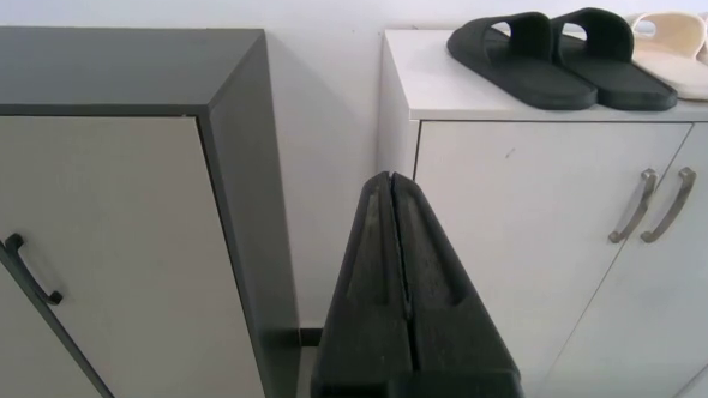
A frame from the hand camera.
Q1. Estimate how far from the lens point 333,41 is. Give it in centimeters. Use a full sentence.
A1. Point 333,41 is at a depth of 55 centimeters.

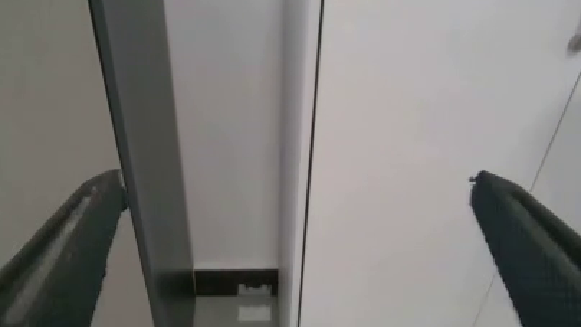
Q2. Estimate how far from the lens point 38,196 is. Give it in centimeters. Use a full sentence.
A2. Point 38,196 is at a depth of 47 centimeters.

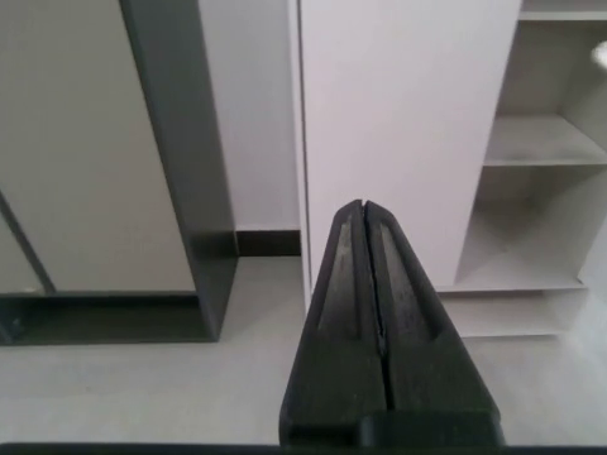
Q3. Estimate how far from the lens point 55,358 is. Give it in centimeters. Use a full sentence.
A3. Point 55,358 is at a depth of 77 centimeters.

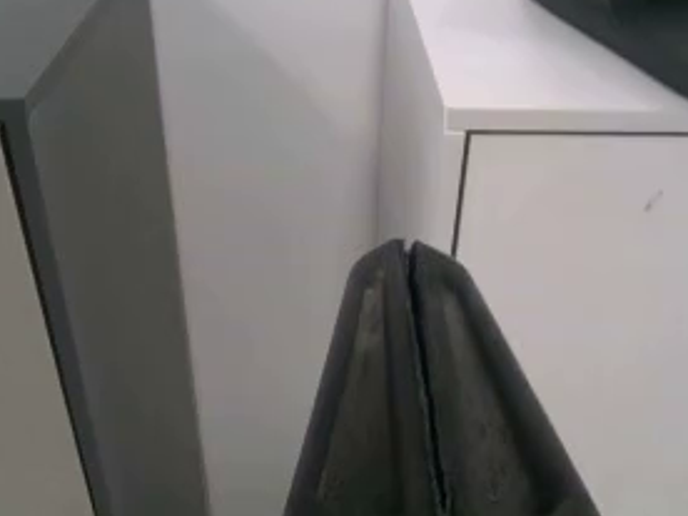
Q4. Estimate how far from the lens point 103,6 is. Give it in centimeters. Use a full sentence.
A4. Point 103,6 is at a depth of 43 centimeters.

